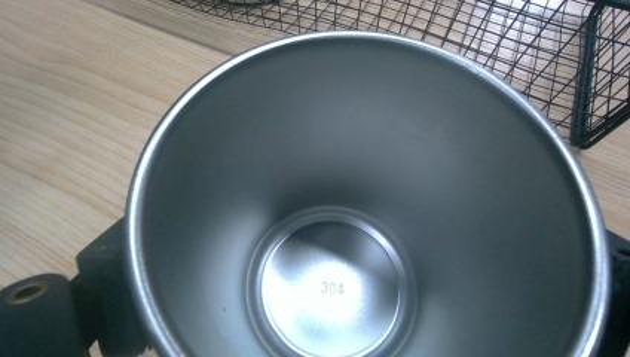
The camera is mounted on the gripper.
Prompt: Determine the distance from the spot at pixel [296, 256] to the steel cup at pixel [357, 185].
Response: 3.8 cm

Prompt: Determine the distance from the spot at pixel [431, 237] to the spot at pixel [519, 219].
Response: 3.1 cm

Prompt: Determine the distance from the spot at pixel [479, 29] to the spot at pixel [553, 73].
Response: 5.9 cm

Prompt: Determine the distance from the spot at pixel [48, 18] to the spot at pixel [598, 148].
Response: 39.0 cm

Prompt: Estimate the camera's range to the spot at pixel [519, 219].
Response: The depth is 7.9 cm.

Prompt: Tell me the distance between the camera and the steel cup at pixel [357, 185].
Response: The camera is 11.9 cm from the steel cup at pixel [357, 185].

